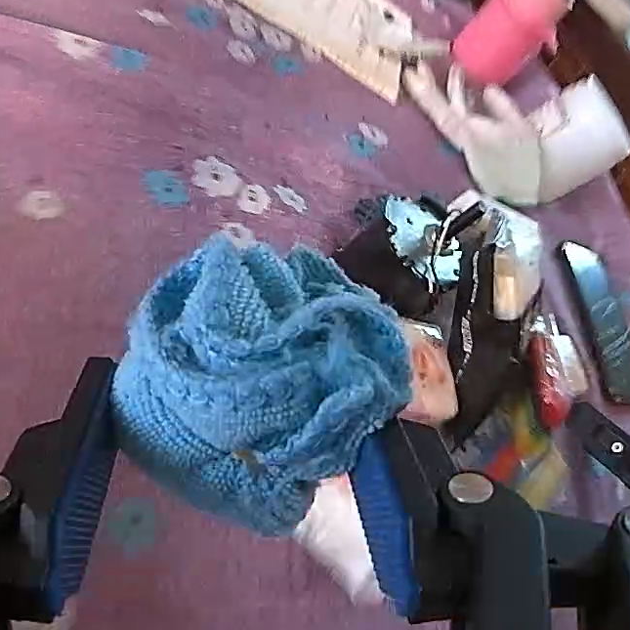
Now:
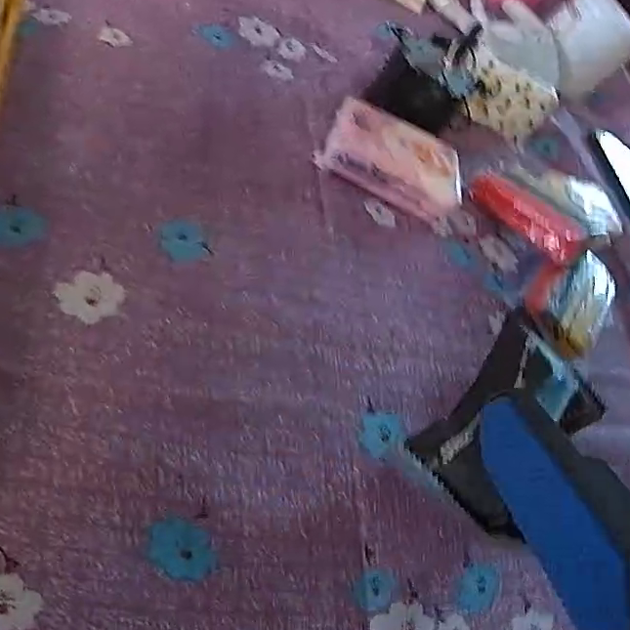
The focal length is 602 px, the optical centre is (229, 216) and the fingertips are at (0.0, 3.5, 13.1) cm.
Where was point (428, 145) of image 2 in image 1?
[418, 344]
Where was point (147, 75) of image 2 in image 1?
[77, 270]
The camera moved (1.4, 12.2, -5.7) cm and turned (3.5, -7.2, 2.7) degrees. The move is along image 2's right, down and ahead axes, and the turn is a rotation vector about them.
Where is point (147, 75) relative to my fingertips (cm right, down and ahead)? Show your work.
Same point in image 1: (77, 270)
Lens distortion: small
Without the rotation = (77, 270) rotated by (-3.5, 7.2, -2.7) degrees = (158, 311)
Disparity in y = 311 - 75 = 236 px
Pixels from centre = 311 - 216 = 95 px
Depth = (focal length * move down - pixels from centre * move ahead) / disparity = (602 * 12.2 - 95 * (-5.7)) / 236 = (7344.4 - (-541.5)) / 236 = 7885.9 / 236 = 33.4 cm
Right of the camera: about -4.7 cm
Down from the camera: about -8.0 cm
Offset = (right, down, depth) - fingertips = (-4.7, -8.0, 33.4) - (0.0, 3.5, 13.1) = (-4.7, -11.5, 20.3) cm
Between the fingers? no
